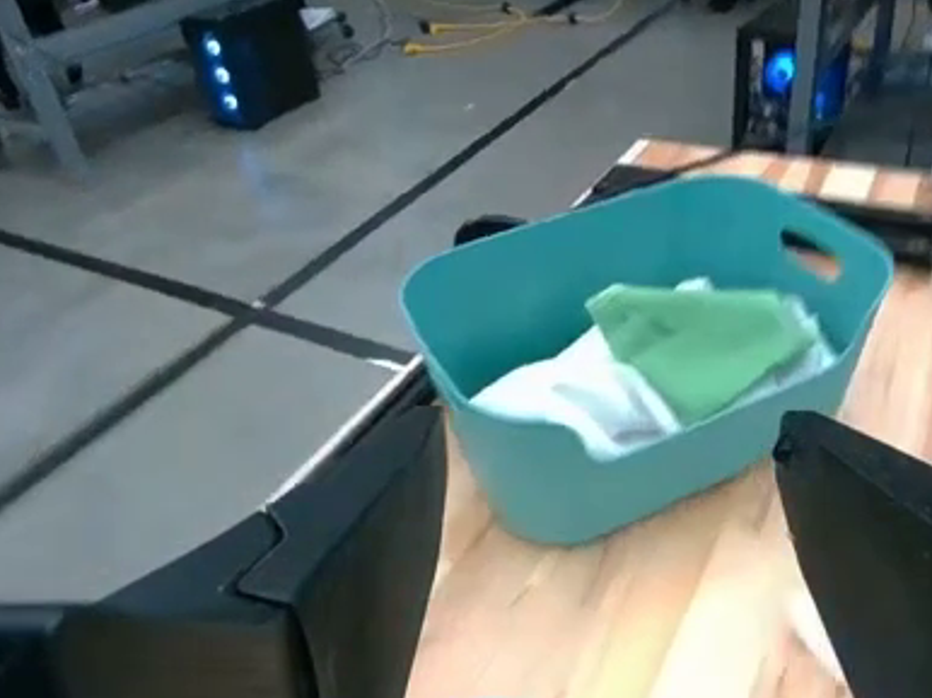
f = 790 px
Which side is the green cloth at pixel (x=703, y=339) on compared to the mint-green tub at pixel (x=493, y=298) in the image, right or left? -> right
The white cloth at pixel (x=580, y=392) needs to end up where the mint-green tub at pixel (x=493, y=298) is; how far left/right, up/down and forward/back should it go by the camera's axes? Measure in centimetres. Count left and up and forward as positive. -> (5.7, 5.6, 8.5)
